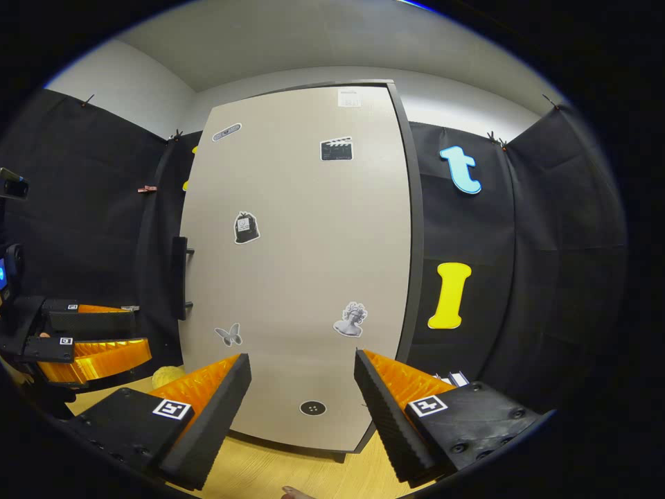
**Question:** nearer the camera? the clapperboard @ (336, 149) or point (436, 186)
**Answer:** That's the clapperboard @ (336, 149).

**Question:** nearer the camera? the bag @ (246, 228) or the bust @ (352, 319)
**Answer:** That's the bust.

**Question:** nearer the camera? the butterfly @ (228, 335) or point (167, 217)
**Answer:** That's the butterfly @ (228, 335).

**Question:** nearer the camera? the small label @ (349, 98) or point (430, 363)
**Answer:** That's the small label @ (349, 98).

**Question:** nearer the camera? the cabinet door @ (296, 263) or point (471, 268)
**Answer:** That's the cabinet door @ (296, 263).

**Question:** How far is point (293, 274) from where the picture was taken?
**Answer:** I'd estimate 25.5 cm.

